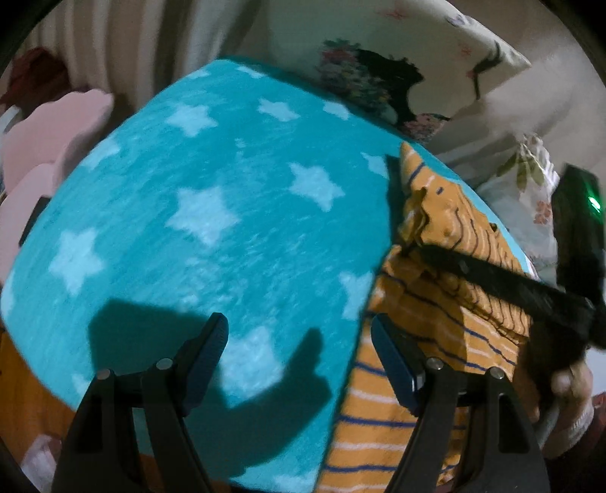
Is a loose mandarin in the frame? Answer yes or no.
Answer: No
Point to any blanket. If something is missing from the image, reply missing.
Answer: (212, 227)
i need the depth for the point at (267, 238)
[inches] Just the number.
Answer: 6.9
